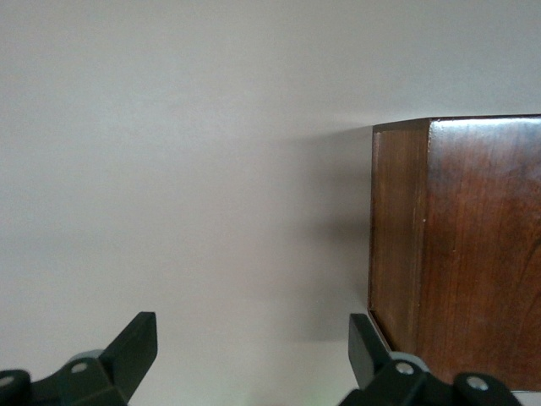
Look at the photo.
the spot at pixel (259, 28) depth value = 53.3 cm.
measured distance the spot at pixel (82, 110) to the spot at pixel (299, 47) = 38.5 cm.
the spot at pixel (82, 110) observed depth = 56.0 cm.
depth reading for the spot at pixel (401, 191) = 44.5 cm.
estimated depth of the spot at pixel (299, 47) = 53.8 cm.
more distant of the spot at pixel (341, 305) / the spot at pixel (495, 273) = The spot at pixel (341, 305).
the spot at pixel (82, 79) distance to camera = 55.1 cm.
